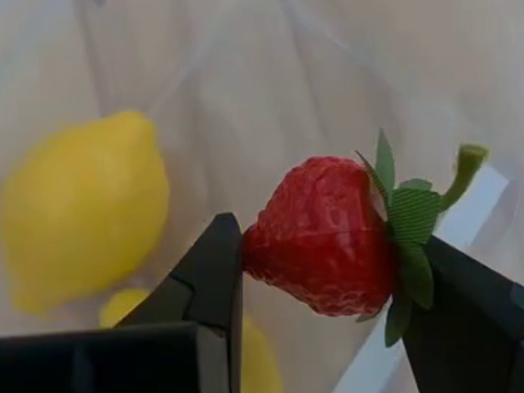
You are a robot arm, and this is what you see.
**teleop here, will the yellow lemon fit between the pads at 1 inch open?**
no

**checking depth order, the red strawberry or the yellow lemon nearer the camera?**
the red strawberry

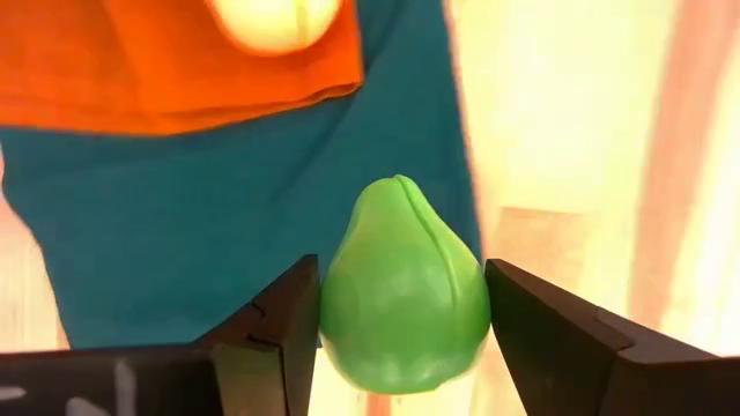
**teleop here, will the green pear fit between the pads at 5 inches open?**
yes

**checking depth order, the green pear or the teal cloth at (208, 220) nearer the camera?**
the green pear

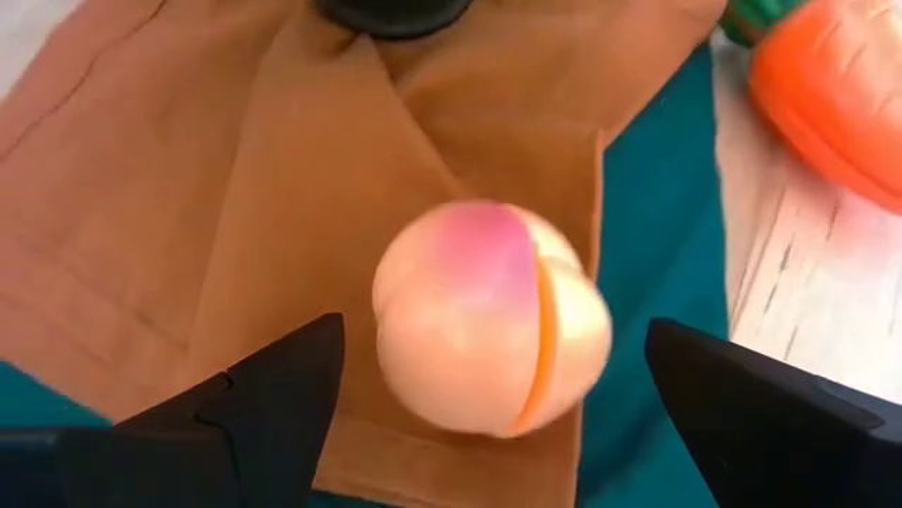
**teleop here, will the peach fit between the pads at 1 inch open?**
no

